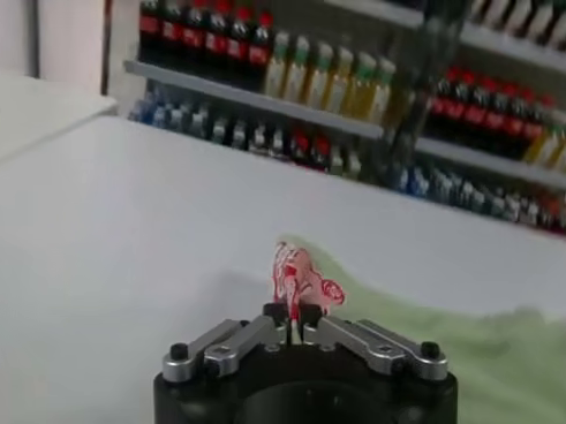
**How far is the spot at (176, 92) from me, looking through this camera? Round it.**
1.5 m

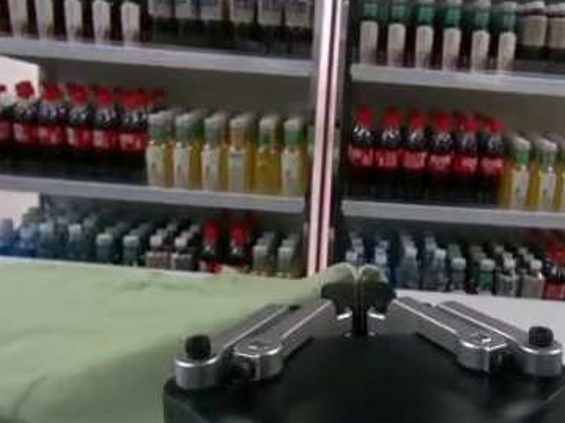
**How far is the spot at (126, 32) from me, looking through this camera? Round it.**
1.4 m

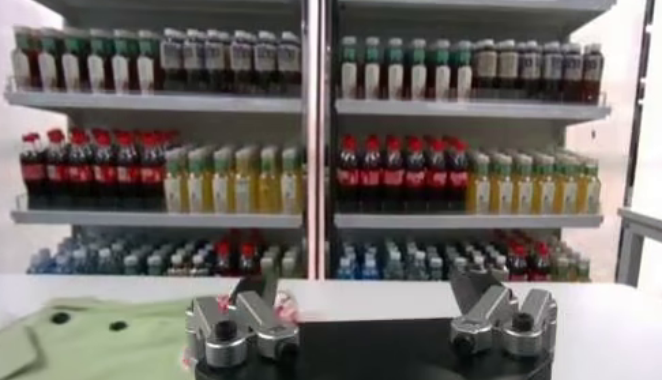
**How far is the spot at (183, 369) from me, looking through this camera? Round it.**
0.4 m

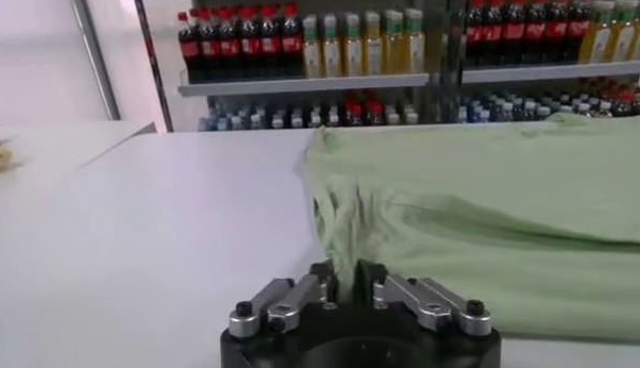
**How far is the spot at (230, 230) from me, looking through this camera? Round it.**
0.3 m

